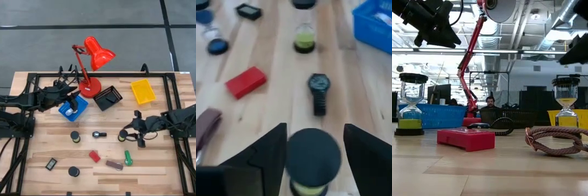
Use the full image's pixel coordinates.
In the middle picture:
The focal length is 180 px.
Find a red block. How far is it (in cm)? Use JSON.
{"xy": [245, 81], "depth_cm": 29.6}
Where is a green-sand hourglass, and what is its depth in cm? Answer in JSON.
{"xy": [305, 40], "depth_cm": 34.5}
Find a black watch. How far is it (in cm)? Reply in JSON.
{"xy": [318, 90], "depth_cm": 27.8}
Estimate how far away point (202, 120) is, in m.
0.24
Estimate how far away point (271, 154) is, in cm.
7.0
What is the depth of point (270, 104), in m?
0.29
